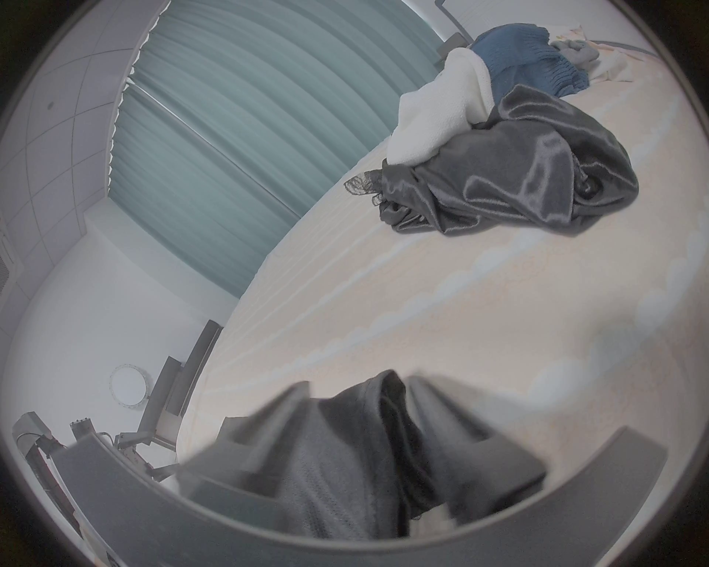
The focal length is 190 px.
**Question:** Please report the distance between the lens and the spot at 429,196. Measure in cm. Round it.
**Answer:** The depth is 14 centimeters.

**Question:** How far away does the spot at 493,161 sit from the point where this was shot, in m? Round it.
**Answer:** Somewhere near 0.09 meters.

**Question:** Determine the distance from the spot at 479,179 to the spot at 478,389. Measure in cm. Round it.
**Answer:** ~12 centimeters

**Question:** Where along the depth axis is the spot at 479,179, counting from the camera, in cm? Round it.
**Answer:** 10 centimeters.

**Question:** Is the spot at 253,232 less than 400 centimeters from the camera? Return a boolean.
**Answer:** True

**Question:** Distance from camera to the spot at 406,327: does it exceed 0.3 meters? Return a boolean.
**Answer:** False

